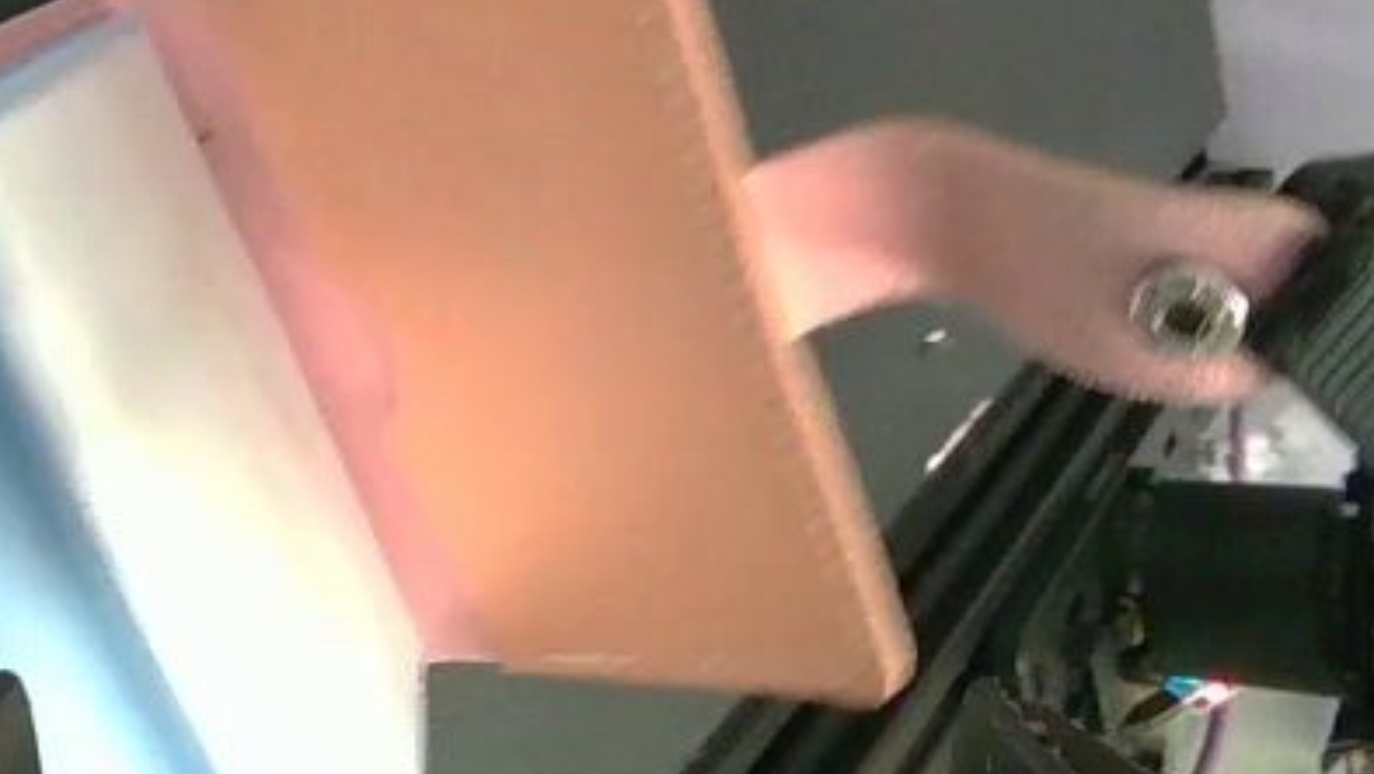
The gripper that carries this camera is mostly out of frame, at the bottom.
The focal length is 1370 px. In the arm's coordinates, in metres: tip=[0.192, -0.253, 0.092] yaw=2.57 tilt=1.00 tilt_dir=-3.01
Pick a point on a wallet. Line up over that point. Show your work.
Wallet: pixel (451, 74)
Going straight down, the gripper lands at: (34, 679)
Offset right in the image ≈ 0.025 m
Offset up in the image ≈ 0.061 m
Image right, in the arm's axes = (cos(yaw), sin(yaw)) = (cos(2.57), sin(2.57)) = (-0.841, 0.541)
Image up, in the arm's axes = (-sin(yaw), cos(yaw)) = (-0.541, -0.841)
Move = offset right × image right + offset up × image up = 0.025 × (-0.841, 0.541) + 0.061 × (-0.541, -0.841) = (-0.054, -0.038) m
Target = tip + move = (0.192, -0.253) + (-0.054, -0.038) = (0.138, -0.291) m
Length of the move = √((-0.054)² + (-0.038)²) = 0.066 m
Lined up before the move (within 0.02 m)? 0.066 ≥ 0.02, so no
